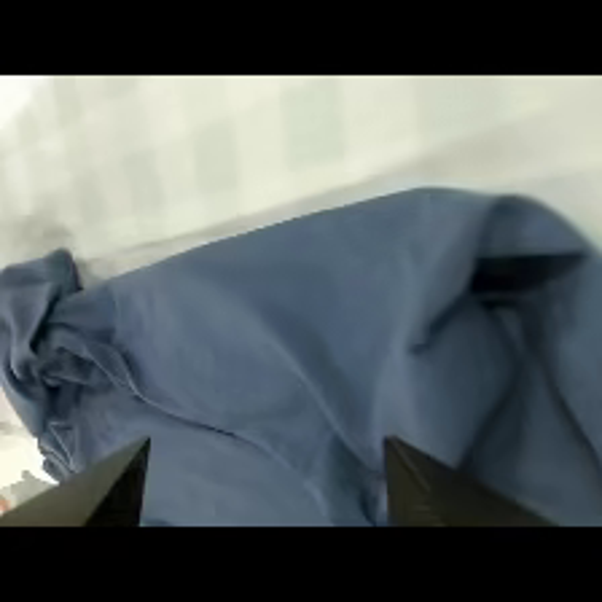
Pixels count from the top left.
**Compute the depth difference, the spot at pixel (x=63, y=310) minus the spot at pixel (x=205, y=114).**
Roughly 11.5 cm farther from the camera.

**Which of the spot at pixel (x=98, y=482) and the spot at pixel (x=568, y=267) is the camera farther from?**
Probably the spot at pixel (x=568, y=267).

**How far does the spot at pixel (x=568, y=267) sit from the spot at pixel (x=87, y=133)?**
About 36.5 cm, straight-line.

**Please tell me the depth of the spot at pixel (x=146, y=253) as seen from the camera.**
Roughly 44.9 cm from the viewpoint.

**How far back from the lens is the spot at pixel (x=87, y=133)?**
46.7 cm or so.

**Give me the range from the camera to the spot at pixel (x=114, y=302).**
It's roughly 44.2 cm from the lens.

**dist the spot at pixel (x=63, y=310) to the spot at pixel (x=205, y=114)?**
Roughly 20.2 cm in a straight line.

